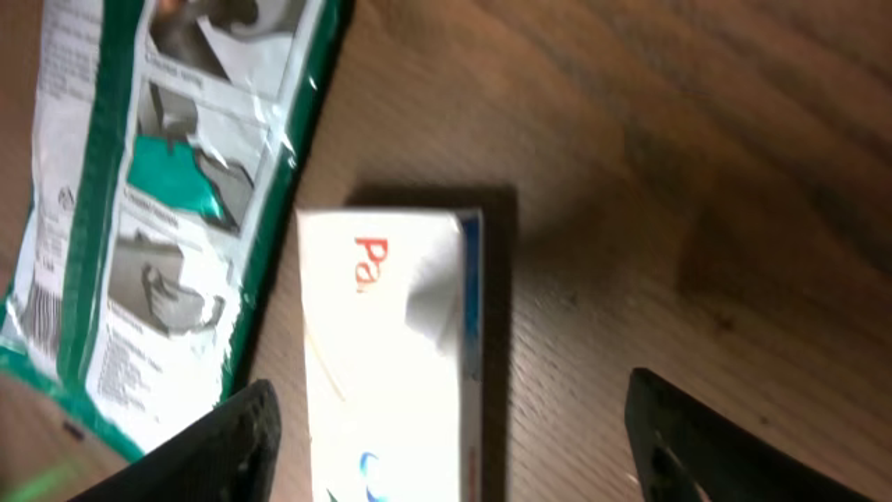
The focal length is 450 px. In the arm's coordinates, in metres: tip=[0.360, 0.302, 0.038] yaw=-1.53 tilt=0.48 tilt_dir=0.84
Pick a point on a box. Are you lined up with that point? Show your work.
Box: pixel (392, 265)
Where the gripper would land: (481, 366)
Error right in the image ≈ -0.021 m
Error up in the image ≈ 0.028 m
Image right, in the arm's axes = (cos(yaw), sin(yaw)) = (cos(-1.53), sin(-1.53)) = (0.041, -0.999)
Image up, in the arm's axes = (-sin(yaw), cos(yaw)) = (0.999, 0.041)
Move = error right × image right + error up × image up = -0.021 × (0.041, -0.999) + 0.028 × (0.999, 0.041) = (0.027, 0.022) m
New position = tip + move = (0.360, 0.302) + (0.027, 0.022) = (0.387, 0.324) m
Distance to move = √(0.027² + 0.022²) = 0.035 m
Lined up (within 0.02 m)? 0.035 ≥ 0.02, so no
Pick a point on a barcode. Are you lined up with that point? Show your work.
Barcode: pixel (42, 315)
Where the gripper would land: (481, 366)
Error right in the image ≈ -0.198 m
Error up in the image ≈ -0.005 m, after correcting for the viewing angle (in raw pixels, the point is above the landing spot)
Image right, in the arm's axes = (cos(yaw), sin(yaw)) = (cos(-1.53), sin(-1.53)) = (0.041, -0.999)
Image up, in the arm's axes = (-sin(yaw), cos(yaw)) = (0.999, 0.041)
Move = error right × image right + error up × image up = -0.198 × (0.041, -0.999) + (-0.005) × (0.999, 0.041) = (-0.013, 0.198) m
New position = tip + move = (0.360, 0.302) + (-0.013, 0.198) = (0.347, 0.500) m
Distance to move = √((-0.013)² + 0.198²) = 0.198 m
Lined up (within 0.02 m)? 0.198 ≥ 0.02, so no
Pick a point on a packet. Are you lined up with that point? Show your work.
Packet: pixel (181, 81)
Where the gripper would land: (481, 366)
Error right in the image ≈ -0.101 m
Error up in the image ≈ 0.083 m
Image right, in the arm's axes = (cos(yaw), sin(yaw)) = (cos(-1.53), sin(-1.53)) = (0.041, -0.999)
Image up, in the arm's axes = (-sin(yaw), cos(yaw)) = (0.999, 0.041)
Move = error right × image right + error up × image up = -0.101 × (0.041, -0.999) + 0.083 × (0.999, 0.041) = (0.079, 0.104) m
New position = tip + move = (0.360, 0.302) + (0.079, 0.104) = (0.439, 0.406) m
Distance to move = √(0.079² + 0.104²) = 0.131 m
Lined up (within 0.02 m)? 0.131 ≥ 0.02, so no
